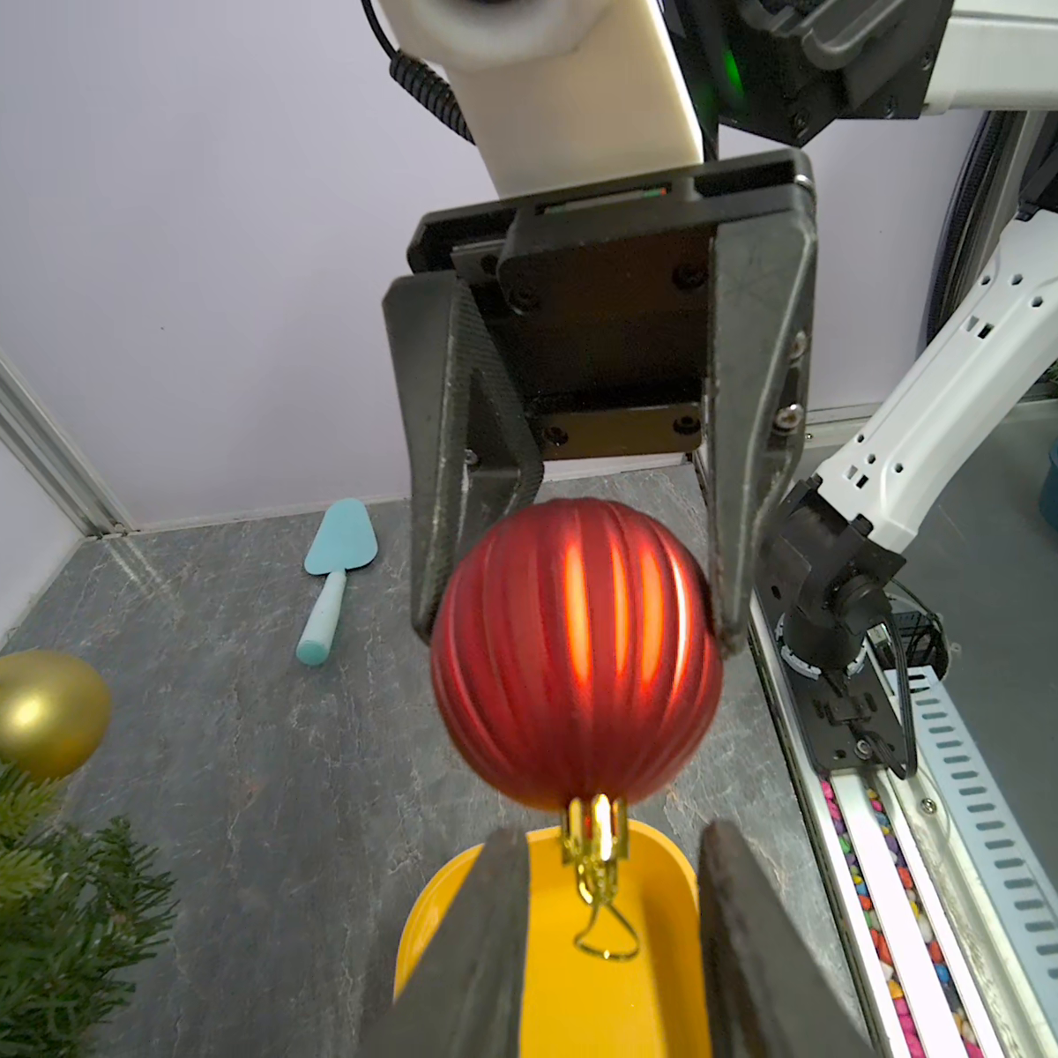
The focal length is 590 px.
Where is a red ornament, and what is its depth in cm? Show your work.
Location: (572, 655)
Endpoints: (431, 666), (715, 641)
Size in the image = √((715 - 431)² + (666 - 641)²) = 285 px
Actual size ≈ 4.6 cm
Depth = focal length × actual size / size in the image = 590 × 4.6 / 285 = 9.5 cm
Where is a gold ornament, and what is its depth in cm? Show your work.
Location: (26, 707)
Endpoints: (19, 652), (23, 770)
Size in the image = √((23 - 19)² + (770 - 652)²) = 118 px
Actual size ≈ 4.7 cm
Depth = focal length × actual size / size in the image = 590 × 4.7 / 118 = 23.5 cm
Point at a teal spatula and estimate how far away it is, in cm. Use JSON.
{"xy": [343, 545], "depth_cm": 61.9}
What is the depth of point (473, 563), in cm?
10.1
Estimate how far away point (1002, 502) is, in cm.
60.0
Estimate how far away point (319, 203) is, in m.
0.54
